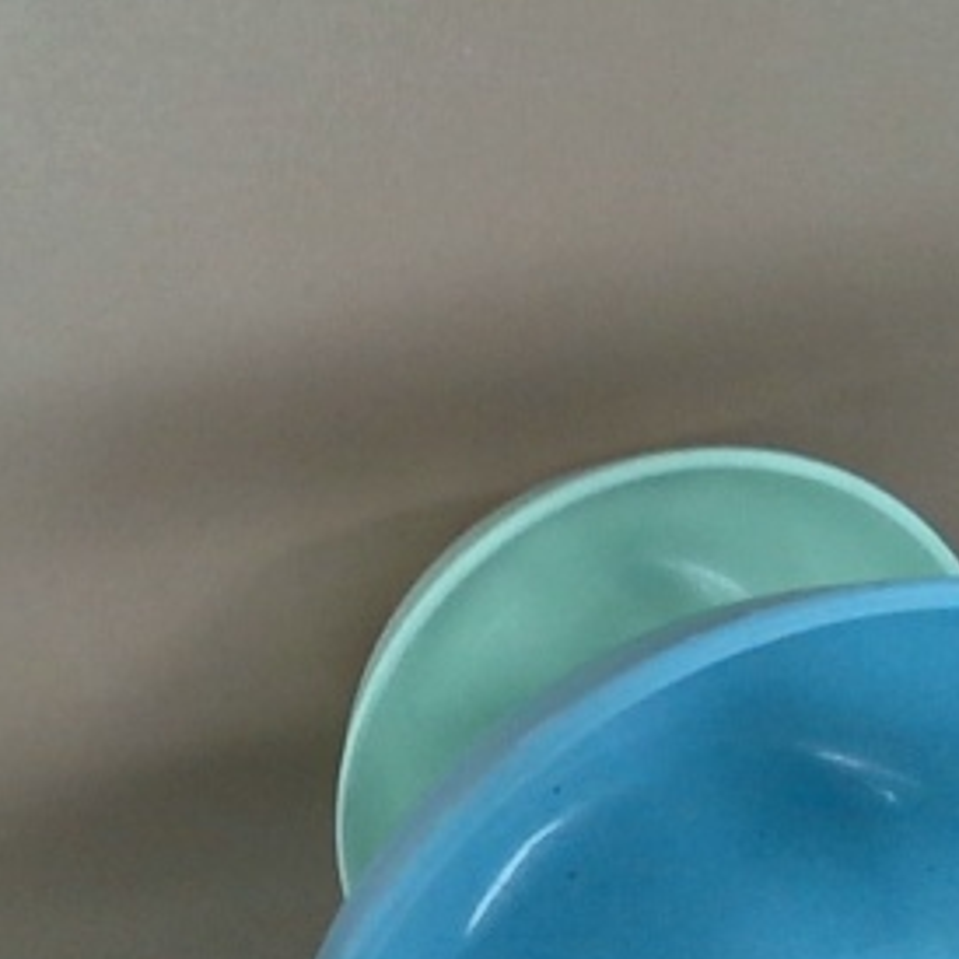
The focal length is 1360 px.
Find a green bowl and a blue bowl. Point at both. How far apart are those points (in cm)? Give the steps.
Green bowl: at (621, 551), depth ≈ 27.5 cm
Blue bowl: at (932, 957), depth ≈ 17.0 cm
Offset in the image plane ≈ 6.0 cm
Depth offset = 27.5 − 17.0 = 10.5 cm
Distance = √(offset in the image plane² + depth offset²) = √(6.0² + 10.5²) = 12.1 cm
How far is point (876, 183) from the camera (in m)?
0.285
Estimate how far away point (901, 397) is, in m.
0.300
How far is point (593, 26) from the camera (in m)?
0.265
